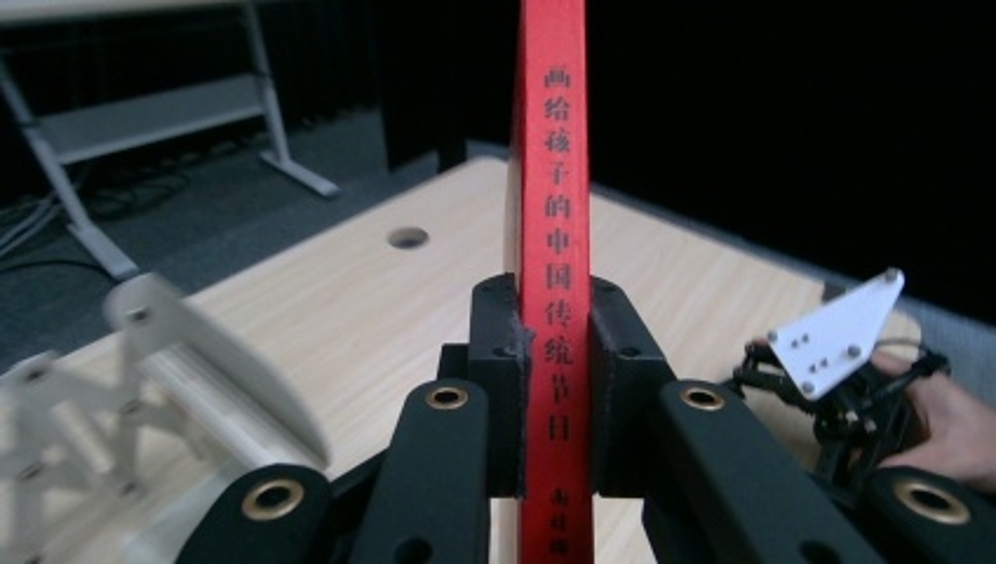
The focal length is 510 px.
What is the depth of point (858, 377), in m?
0.30
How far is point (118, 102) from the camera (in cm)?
172.1
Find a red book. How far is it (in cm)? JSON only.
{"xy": [548, 259], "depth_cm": 9.2}
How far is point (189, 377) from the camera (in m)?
0.28
